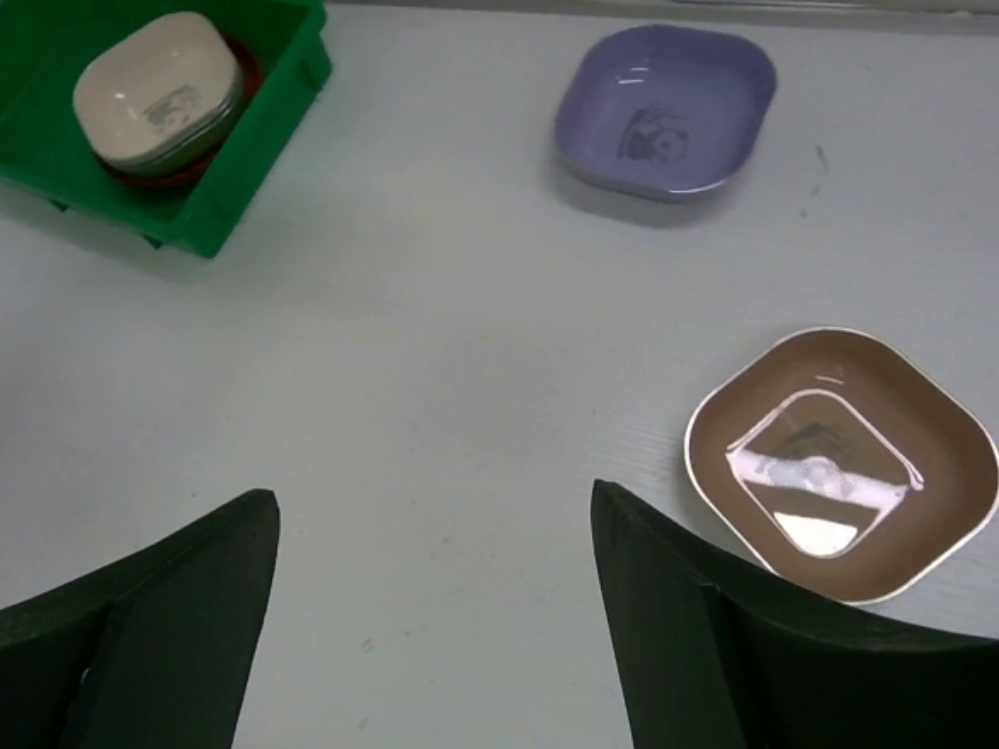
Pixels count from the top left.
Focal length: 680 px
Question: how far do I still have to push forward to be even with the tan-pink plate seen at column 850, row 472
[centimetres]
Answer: about 14.6 cm

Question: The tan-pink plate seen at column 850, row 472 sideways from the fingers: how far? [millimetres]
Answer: 240 mm to the right

